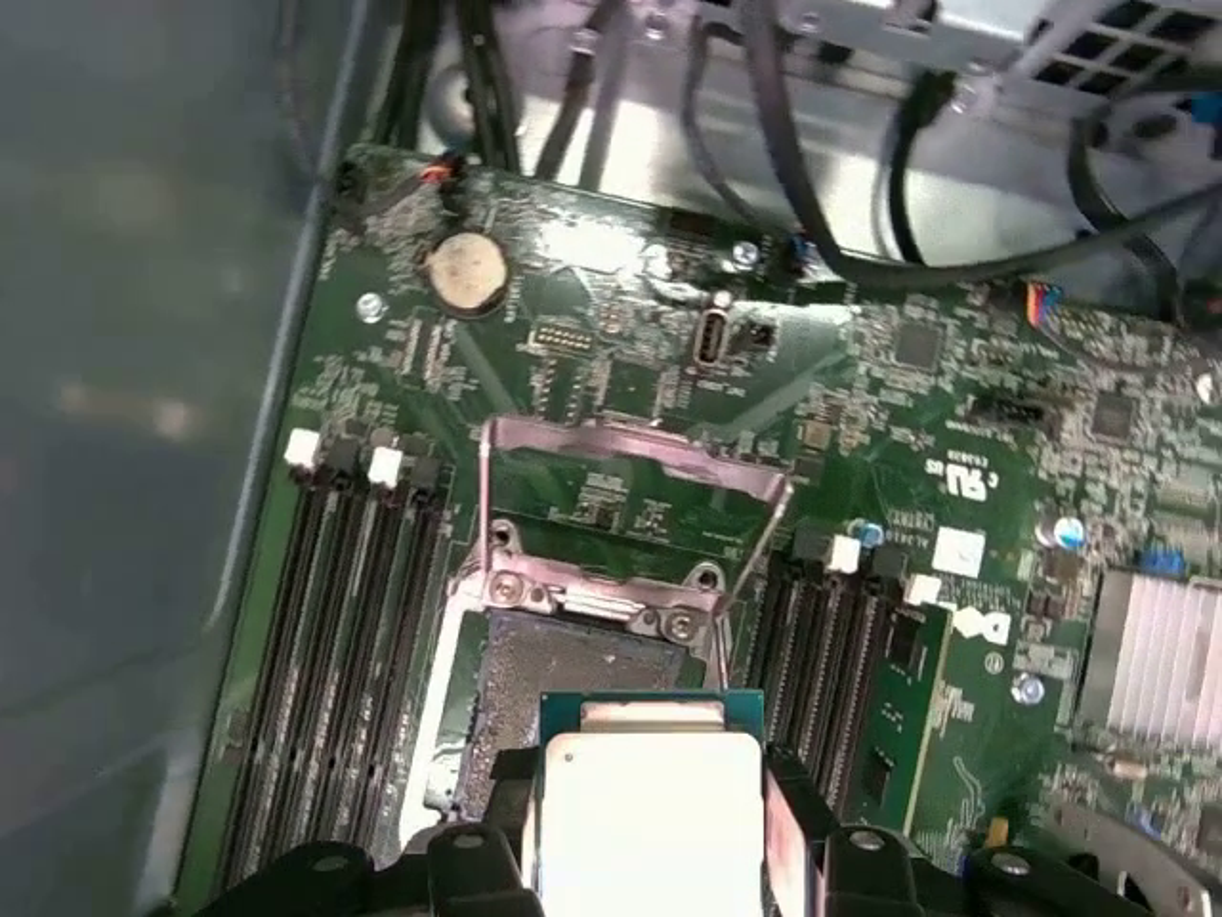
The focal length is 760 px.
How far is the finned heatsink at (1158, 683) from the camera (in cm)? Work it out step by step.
Actual span ≈ 4.1 cm
Edge pixels: (1148, 739), (1177, 583)
Span in pixels = sqrt((1177 - 1148)^2 + (739 - 583)^2) = 159 px
Distance from the camera = focal length * actual span / span in pixels = 760 * 4.1 / 159 = 19.6 cm
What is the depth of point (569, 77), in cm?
22.0
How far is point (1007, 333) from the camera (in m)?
0.21
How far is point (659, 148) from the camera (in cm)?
21.9
